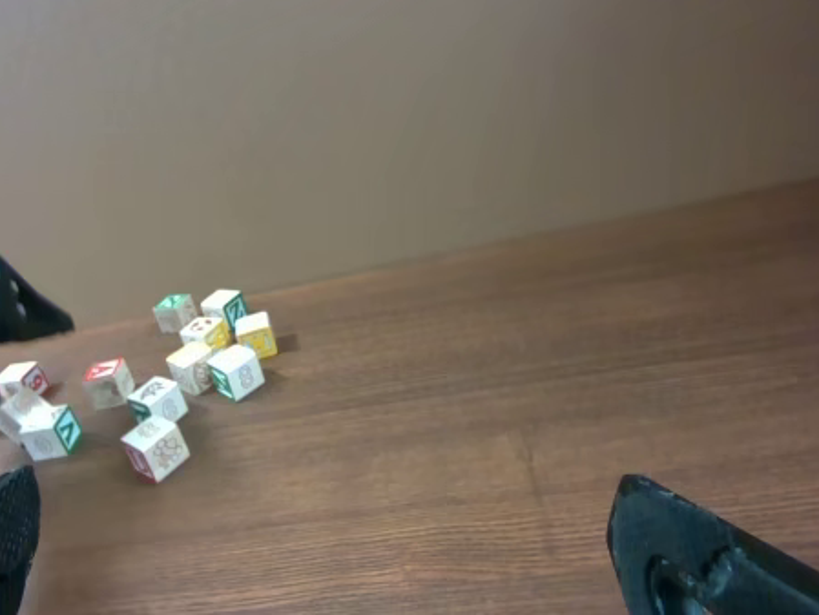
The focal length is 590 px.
<question>Is the gripper going to be short of the pale wooden figure-eight cube near (234, 365) even after moving 400 mm in the direction it points? (yes/no)</question>
<answer>no</answer>
<question>Is the gripper going to be short of the ringed cube near (108, 384) even after moving 200 mm in the direction it points? (yes/no)</question>
<answer>yes</answer>
<question>What lateral correction lines the TCP up with the ringed cube near (108, 384)?</question>
<answer>left by 184 mm</answer>
<question>How far sideways must you move the gripper to be aligned with the pale wooden figure-eight cube near (234, 365)?</question>
<answer>left by 72 mm</answer>
